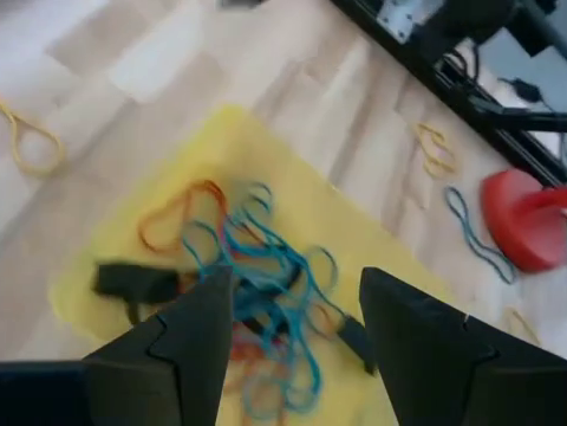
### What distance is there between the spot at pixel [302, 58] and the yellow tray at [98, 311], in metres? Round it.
0.35

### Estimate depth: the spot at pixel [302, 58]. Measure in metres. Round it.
0.45

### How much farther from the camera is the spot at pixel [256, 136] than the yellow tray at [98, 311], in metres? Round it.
0.13

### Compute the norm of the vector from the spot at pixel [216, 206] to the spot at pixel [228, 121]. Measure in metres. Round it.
0.09

